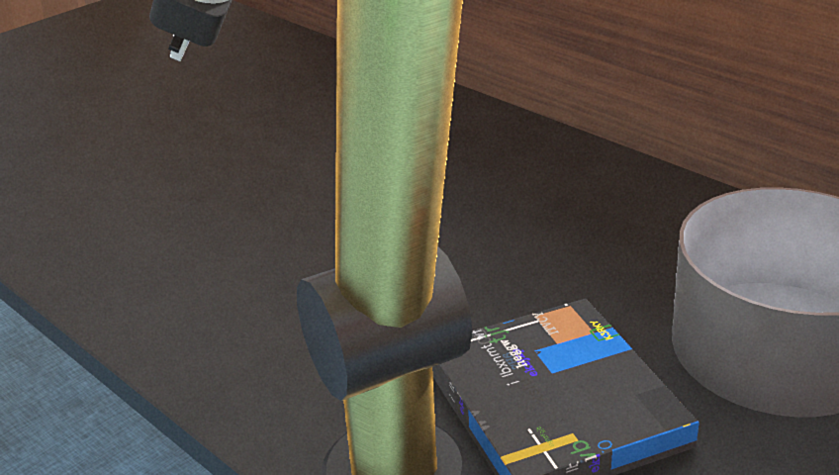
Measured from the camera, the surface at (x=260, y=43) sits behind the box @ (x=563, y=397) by 636 mm.
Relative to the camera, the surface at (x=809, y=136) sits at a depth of 1086 mm.
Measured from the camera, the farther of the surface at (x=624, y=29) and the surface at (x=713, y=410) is the surface at (x=624, y=29).
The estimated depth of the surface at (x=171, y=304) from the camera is 929 mm.
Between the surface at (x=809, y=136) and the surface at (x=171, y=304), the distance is 650 mm.
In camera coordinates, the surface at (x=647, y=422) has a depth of 746 mm.
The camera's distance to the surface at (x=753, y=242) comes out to 891 mm.
